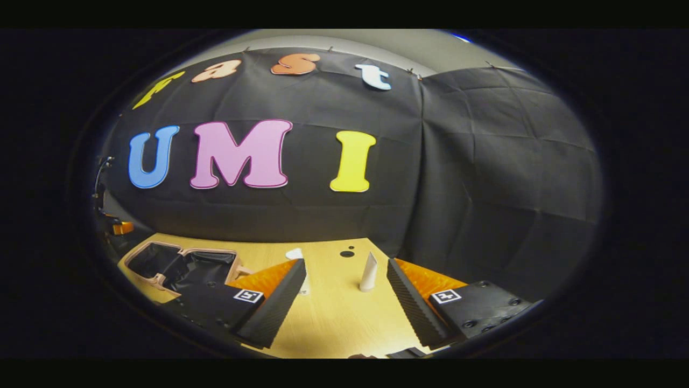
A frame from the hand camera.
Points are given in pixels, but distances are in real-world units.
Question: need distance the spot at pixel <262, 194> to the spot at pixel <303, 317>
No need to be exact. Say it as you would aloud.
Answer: forty-six centimetres

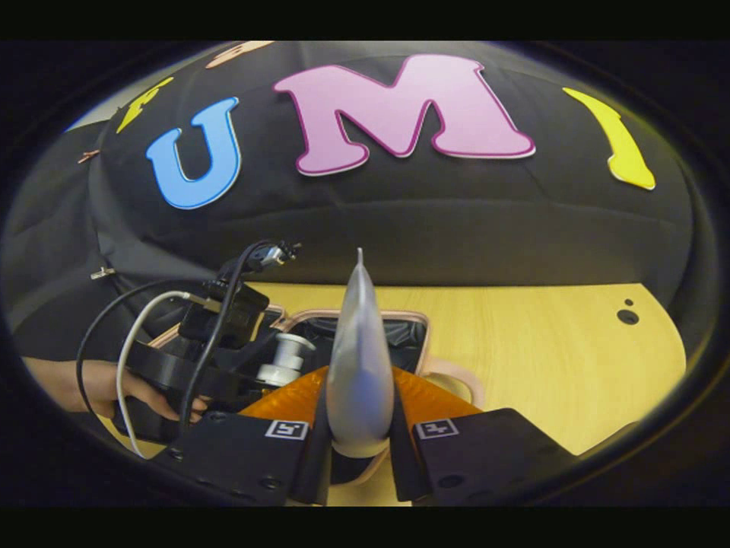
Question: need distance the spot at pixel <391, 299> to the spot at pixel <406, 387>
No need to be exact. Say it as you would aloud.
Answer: thirty-five centimetres

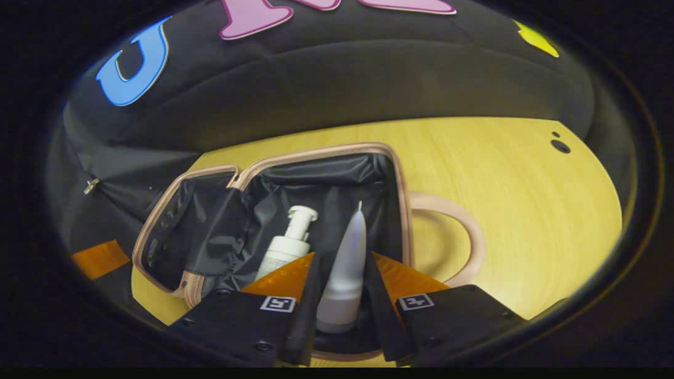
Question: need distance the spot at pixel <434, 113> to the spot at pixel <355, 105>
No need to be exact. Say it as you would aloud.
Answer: seventeen centimetres

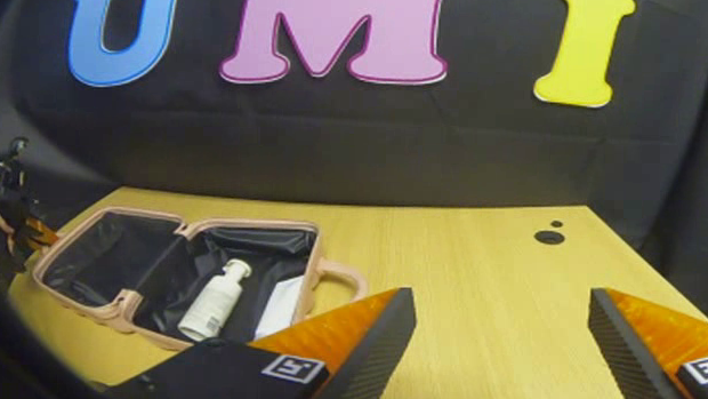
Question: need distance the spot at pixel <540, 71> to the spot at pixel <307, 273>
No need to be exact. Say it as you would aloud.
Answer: forty-nine centimetres

